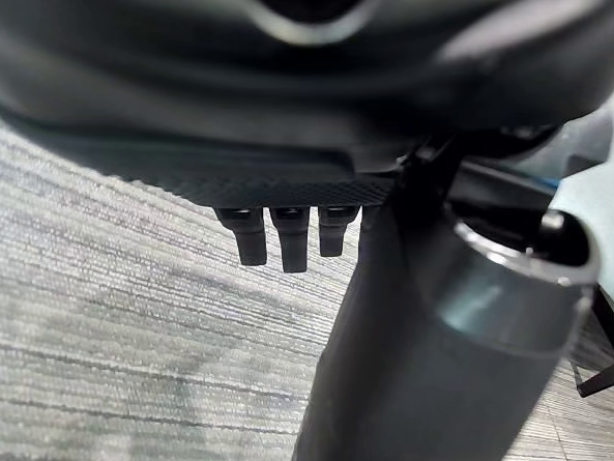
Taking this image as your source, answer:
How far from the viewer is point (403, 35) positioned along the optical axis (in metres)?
0.042

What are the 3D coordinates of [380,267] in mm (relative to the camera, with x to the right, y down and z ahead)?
(15, 8, 62)

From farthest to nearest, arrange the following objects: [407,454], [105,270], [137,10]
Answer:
[105,270], [407,454], [137,10]

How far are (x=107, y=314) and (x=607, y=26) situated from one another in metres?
0.221

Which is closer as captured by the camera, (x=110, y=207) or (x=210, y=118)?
(x=210, y=118)

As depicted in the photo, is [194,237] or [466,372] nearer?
[466,372]

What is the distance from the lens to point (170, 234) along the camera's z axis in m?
0.228

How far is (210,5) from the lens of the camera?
40 mm

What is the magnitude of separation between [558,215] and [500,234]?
11 millimetres

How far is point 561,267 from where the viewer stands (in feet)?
0.156

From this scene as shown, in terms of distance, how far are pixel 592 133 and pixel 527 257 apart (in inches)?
1.13

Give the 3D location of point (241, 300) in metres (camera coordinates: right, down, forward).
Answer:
(-0.047, 0.052, 0.231)

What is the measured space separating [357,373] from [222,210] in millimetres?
70

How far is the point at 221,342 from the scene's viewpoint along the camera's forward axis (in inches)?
8.20

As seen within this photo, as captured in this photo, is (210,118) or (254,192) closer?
(210,118)

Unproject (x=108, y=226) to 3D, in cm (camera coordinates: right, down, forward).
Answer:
(-12.3, -0.2, 20.6)

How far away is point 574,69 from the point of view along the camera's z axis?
0.044 metres

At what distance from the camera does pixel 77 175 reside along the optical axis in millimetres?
209

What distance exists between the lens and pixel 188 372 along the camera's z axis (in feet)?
0.619

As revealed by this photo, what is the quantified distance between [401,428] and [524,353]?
2.8cm

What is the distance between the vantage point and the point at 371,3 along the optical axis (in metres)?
0.040

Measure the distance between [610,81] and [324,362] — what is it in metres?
0.080

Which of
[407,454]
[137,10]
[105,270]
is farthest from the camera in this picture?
[105,270]
